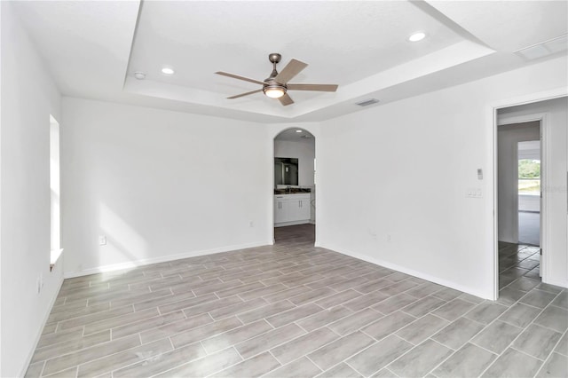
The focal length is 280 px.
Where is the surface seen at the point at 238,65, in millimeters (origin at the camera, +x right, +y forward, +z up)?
(-524, 3242, 1420)

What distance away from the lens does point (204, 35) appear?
2586 millimetres

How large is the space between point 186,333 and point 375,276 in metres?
2.57

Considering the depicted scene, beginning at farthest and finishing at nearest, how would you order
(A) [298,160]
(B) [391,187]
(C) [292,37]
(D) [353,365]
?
(A) [298,160], (B) [391,187], (C) [292,37], (D) [353,365]

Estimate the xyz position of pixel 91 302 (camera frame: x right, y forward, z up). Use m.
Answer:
(-2.13, 3.14, -1.26)

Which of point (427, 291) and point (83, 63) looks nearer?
point (83, 63)

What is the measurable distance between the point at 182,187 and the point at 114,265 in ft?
5.04

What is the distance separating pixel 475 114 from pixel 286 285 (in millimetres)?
3053

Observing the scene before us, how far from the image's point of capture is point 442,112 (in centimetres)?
360

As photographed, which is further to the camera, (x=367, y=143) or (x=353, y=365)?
(x=367, y=143)

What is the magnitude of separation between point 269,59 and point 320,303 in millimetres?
2711

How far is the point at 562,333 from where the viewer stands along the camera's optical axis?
247 centimetres

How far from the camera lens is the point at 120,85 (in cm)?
341

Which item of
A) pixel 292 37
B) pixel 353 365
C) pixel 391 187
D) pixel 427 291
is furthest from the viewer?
pixel 391 187

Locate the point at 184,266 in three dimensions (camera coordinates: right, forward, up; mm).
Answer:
(-1553, 4398, -1208)

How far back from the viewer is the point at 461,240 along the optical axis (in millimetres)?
3447

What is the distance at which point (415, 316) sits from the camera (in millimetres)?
2787

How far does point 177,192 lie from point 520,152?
44.1 feet

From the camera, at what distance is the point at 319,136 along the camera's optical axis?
219 inches

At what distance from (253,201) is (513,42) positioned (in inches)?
173

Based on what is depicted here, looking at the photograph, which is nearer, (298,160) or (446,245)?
(446,245)

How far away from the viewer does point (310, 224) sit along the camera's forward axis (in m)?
8.23

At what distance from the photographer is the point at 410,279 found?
384 cm
